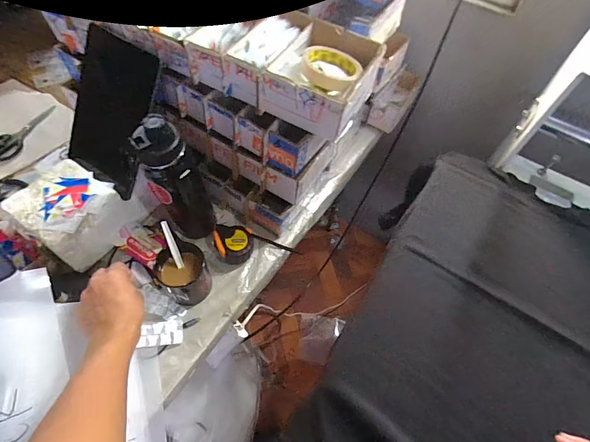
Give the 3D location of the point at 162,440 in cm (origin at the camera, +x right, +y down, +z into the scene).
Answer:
(-20.5, 33.9, 52.2)

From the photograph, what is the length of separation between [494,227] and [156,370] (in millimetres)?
616

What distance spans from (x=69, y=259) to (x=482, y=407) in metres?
0.68

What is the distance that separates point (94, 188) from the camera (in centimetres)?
59.7

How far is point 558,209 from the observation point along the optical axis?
0.62m

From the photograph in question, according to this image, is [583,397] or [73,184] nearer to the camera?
[583,397]

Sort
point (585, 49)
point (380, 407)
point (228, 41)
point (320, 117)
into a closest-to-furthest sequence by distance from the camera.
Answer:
point (380, 407) → point (320, 117) → point (228, 41) → point (585, 49)

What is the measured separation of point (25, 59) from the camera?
103.5 cm

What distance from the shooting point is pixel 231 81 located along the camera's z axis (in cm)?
50.9

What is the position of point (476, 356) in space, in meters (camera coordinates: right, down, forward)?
(0.254, 0.190, 0.474)

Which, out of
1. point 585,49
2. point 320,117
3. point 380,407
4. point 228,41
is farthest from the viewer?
point 585,49

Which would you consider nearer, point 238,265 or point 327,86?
point 327,86

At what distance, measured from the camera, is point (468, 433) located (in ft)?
1.39

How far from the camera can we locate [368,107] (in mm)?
817

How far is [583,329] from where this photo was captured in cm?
47.9

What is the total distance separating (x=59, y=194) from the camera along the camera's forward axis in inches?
23.02

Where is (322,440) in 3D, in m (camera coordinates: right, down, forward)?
(0.034, 0.271, 0.416)

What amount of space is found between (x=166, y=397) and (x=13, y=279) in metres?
0.28

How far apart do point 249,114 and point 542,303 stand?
52.8 centimetres

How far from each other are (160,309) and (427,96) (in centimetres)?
95.3

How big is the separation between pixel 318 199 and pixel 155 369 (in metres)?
0.45

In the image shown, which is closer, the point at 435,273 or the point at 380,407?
the point at 380,407

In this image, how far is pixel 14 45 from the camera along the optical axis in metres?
1.02
